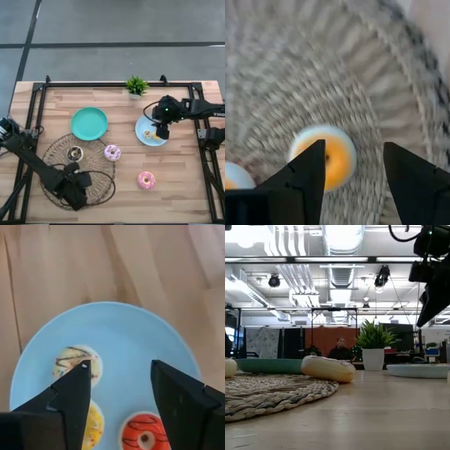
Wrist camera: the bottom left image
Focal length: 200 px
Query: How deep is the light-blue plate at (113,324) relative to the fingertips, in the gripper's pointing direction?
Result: 121 millimetres
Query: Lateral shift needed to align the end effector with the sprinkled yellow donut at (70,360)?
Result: left: 45 millimetres
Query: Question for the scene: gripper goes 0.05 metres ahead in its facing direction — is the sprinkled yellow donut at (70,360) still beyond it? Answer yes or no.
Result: yes
